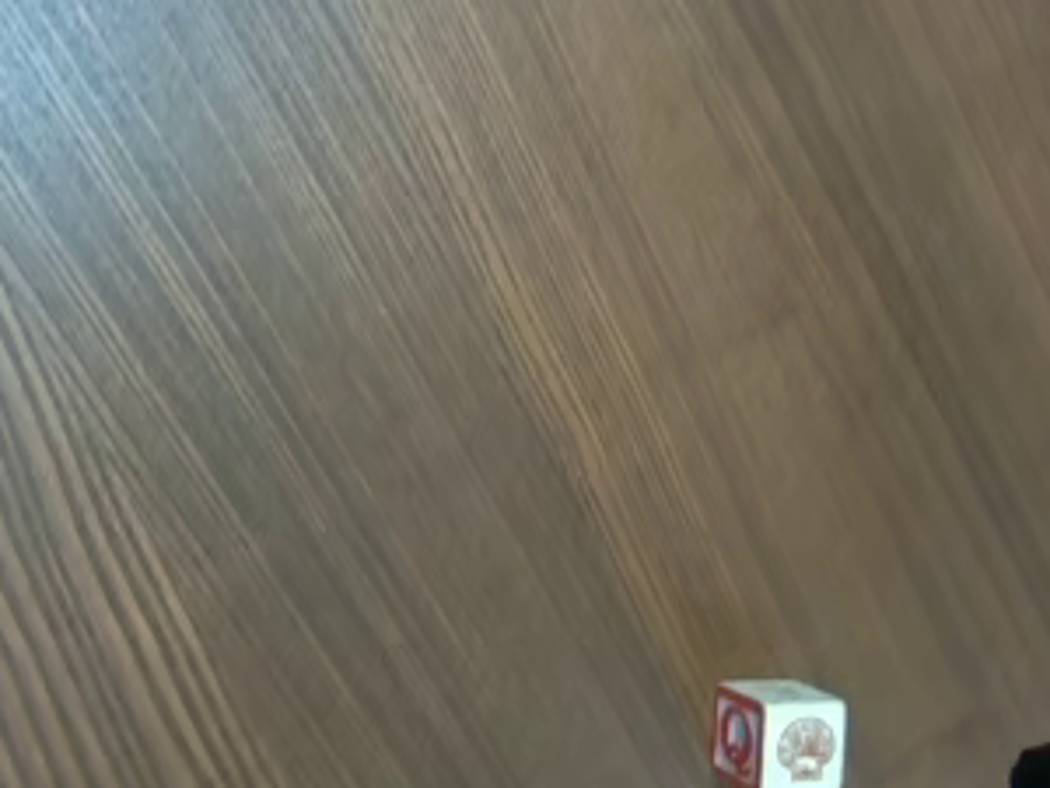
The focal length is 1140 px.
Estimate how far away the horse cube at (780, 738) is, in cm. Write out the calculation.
Physical span ≈ 4.0 cm
Opposite edges: (715, 738), (845, 738)
Span in pixels = 845 - 715 = 130 px
Distance from the camera = focal length · physical span / span in pixels = 1140 · 4.0 / 130 = 35.1 cm
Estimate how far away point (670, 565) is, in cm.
37.2
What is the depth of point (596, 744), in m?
0.362
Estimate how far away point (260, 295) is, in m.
0.327
